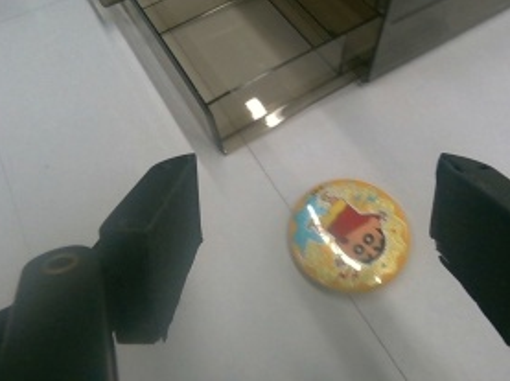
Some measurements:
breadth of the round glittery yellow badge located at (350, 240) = 4.3 centimeters
